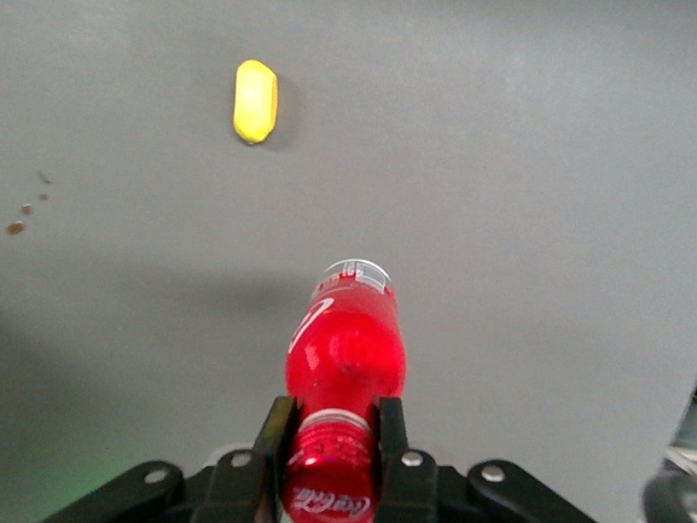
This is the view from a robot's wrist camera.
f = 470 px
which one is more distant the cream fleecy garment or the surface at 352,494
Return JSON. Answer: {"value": null}
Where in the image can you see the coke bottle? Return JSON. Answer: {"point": [344, 349]}
